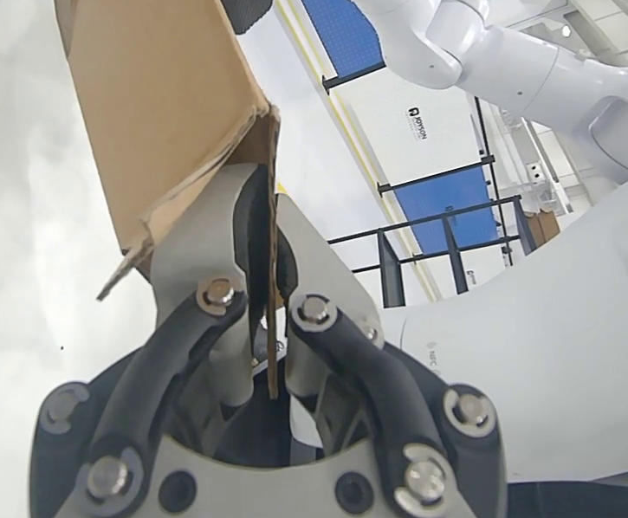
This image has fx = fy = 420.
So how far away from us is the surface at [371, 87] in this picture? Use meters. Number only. 3.5
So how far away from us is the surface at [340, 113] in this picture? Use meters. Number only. 3.6
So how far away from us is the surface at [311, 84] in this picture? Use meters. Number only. 3.1
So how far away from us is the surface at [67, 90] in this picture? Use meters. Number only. 0.3
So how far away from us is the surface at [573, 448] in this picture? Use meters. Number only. 0.4
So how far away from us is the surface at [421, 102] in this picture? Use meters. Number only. 3.6
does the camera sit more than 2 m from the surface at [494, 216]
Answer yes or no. yes
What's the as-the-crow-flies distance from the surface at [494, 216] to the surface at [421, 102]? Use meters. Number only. 1.2
